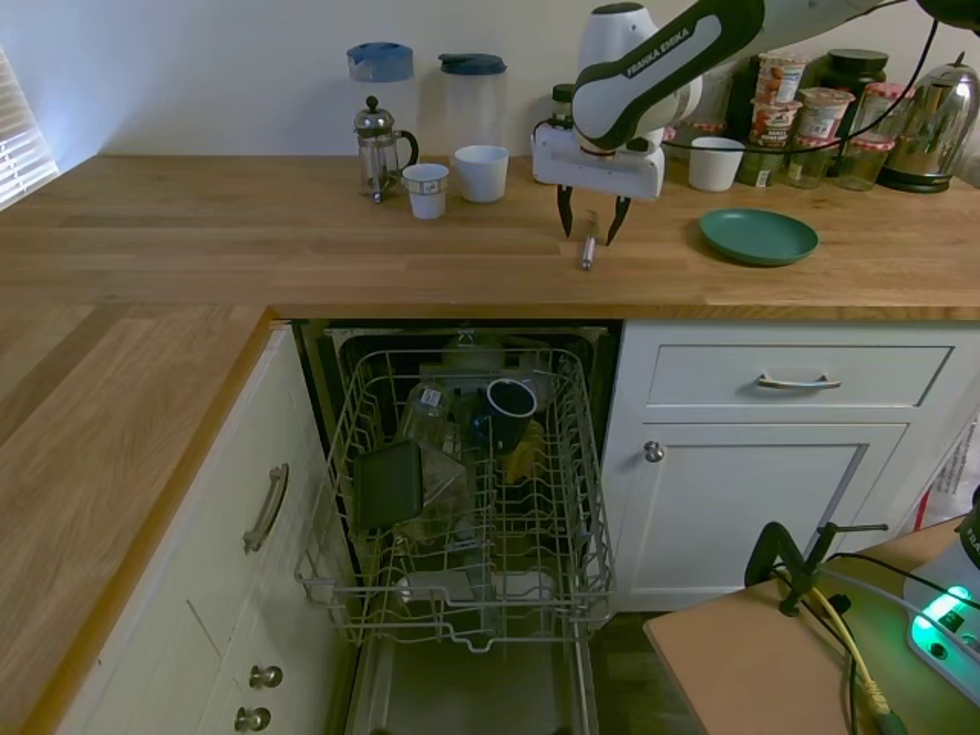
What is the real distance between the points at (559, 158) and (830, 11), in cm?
42.8
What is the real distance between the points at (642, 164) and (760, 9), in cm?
32.0
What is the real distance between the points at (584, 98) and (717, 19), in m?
0.173
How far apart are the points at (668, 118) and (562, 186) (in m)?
0.234
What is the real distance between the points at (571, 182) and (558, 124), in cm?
8.9
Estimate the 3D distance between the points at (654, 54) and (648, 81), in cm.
2.8
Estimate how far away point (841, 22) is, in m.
0.570
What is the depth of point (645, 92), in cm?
66.8
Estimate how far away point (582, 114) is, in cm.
73.0
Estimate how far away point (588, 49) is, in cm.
79.1
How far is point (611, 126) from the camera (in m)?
0.715
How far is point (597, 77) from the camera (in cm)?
70.2
